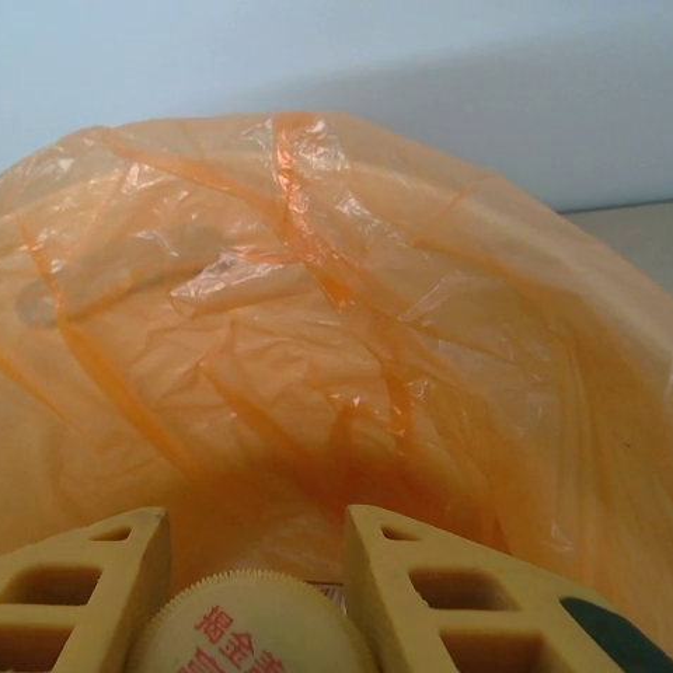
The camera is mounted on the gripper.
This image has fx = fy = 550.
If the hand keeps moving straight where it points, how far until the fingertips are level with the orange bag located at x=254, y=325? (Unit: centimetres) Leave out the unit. 14.1
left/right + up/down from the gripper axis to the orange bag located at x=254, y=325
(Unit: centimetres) left by 0.3, down by 3.0
